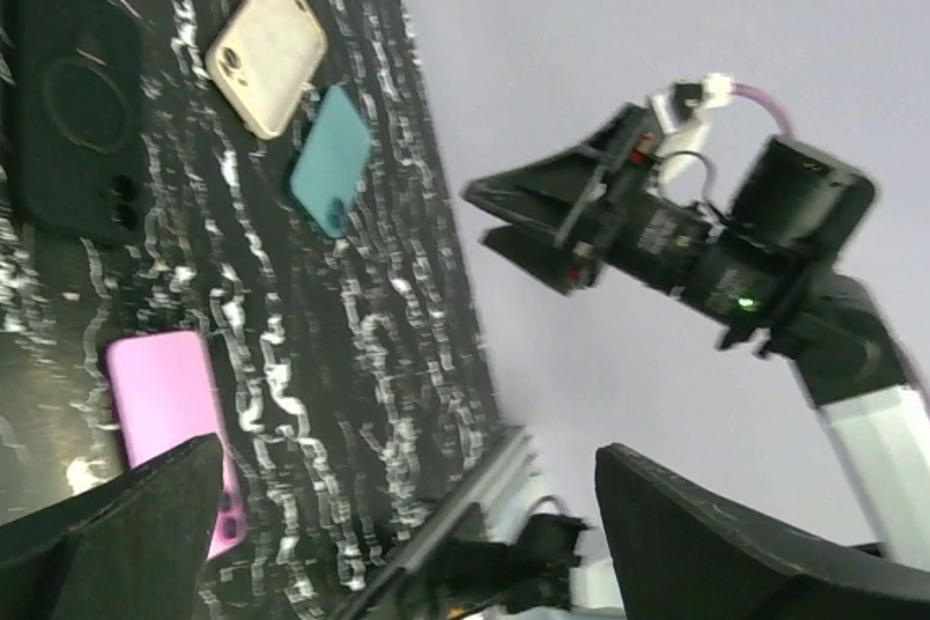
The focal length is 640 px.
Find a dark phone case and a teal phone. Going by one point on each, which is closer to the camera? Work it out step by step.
Dark phone case: at (77, 106), depth ≈ 35.5 cm
Teal phone: at (337, 150), depth ≈ 58.5 cm
Depths: 35.5 < 58.5
Closer: dark phone case
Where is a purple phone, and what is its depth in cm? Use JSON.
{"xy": [163, 386], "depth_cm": 38.9}
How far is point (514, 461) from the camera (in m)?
0.875
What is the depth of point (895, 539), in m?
0.440
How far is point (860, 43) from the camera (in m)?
0.632
